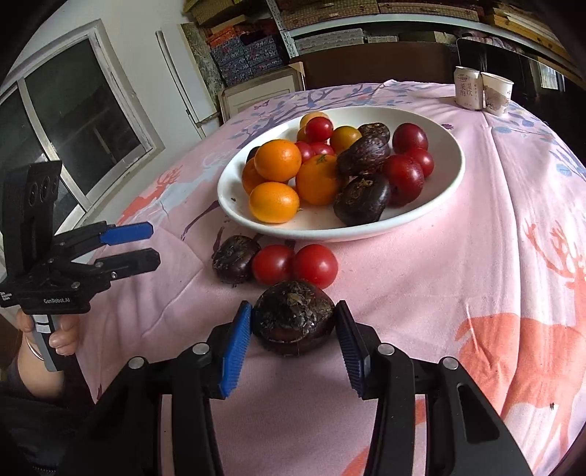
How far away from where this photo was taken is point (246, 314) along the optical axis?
0.360 ft

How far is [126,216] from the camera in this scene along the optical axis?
1.163 ft

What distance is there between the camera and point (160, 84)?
0.942 meters

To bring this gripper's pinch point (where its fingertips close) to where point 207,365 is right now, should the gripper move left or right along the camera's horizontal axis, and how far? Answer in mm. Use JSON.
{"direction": "left", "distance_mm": 33}

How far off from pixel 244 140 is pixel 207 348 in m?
0.423

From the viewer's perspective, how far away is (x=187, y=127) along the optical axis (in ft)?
4.000

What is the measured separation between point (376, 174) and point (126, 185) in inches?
52.08

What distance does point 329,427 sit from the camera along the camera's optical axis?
0.289 feet

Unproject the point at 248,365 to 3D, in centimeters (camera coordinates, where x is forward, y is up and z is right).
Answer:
(12.4, -7.1, -2.9)

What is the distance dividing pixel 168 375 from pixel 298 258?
99 mm

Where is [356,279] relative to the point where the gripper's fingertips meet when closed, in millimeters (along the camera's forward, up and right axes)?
(16, 17, 40)

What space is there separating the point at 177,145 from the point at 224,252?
56.12 inches

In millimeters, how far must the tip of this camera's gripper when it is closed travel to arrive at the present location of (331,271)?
32

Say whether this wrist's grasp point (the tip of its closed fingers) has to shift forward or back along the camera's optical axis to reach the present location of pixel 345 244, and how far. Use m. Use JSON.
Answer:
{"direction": "forward", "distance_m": 0.038}

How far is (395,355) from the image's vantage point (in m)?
0.071

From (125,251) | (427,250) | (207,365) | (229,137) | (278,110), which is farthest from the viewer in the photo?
(278,110)

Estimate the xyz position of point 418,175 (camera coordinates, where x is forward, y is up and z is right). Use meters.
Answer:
(0.143, 0.055, 0.092)

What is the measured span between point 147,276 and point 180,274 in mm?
56

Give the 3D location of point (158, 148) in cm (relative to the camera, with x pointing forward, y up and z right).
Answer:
(113.2, 64.5, -86.4)

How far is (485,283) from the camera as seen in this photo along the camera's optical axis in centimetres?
10.6

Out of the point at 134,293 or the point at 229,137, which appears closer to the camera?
the point at 134,293

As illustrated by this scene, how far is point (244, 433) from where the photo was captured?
0.308 feet

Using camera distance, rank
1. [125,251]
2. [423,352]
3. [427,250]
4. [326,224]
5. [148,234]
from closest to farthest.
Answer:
[423,352]
[427,250]
[326,224]
[148,234]
[125,251]

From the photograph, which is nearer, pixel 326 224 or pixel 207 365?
pixel 207 365

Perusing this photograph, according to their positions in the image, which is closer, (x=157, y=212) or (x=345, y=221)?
(x=345, y=221)

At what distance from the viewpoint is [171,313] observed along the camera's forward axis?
0.172 meters

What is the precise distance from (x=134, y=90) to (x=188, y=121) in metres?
0.458
